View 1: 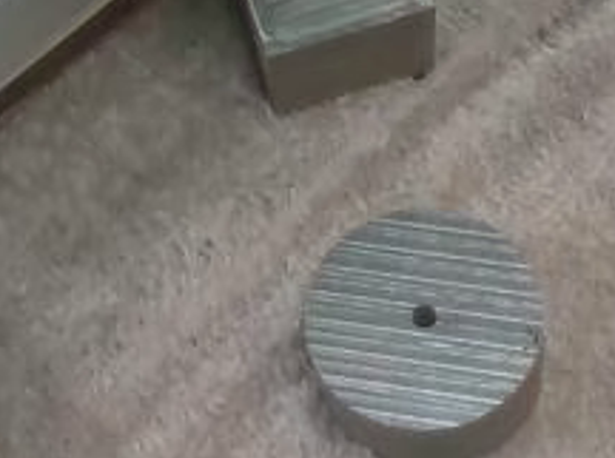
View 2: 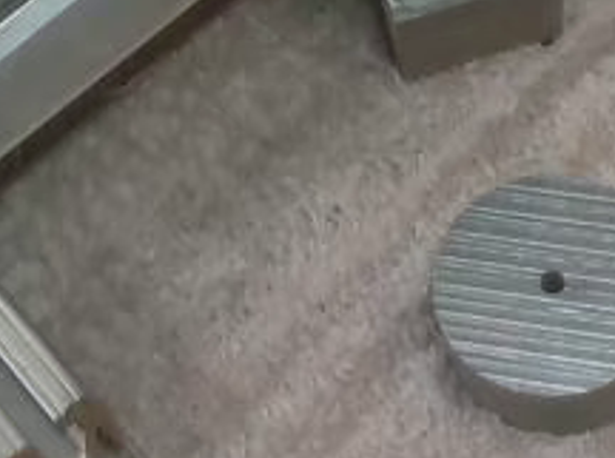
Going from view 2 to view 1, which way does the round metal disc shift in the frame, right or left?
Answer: left
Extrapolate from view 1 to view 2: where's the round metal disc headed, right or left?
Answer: right
